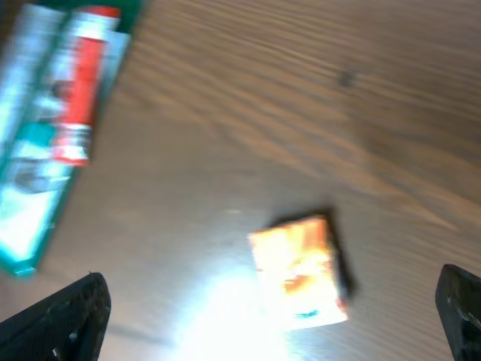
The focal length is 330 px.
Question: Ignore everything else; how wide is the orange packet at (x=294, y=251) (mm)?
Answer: 56 millimetres, roughly.

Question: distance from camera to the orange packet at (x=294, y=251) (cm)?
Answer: It's about 23.5 centimetres away.

